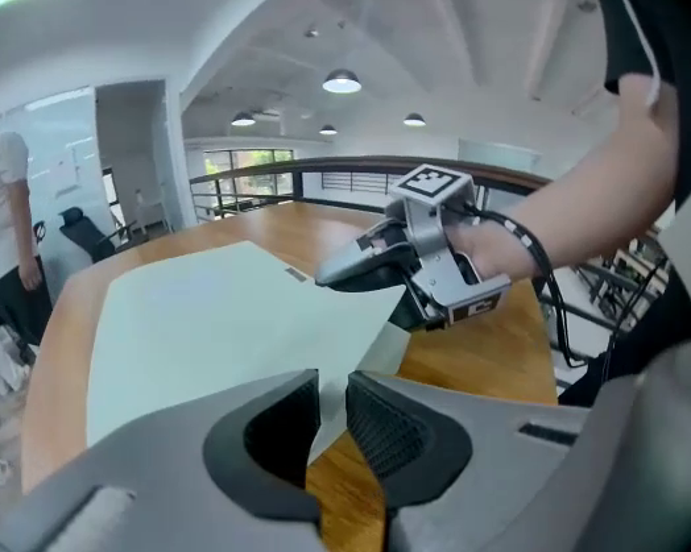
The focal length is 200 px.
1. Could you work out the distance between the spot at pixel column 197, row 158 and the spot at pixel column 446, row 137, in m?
7.00 meters
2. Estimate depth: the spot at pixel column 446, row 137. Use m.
4.89 meters
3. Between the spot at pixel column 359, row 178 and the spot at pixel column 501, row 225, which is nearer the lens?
the spot at pixel column 501, row 225
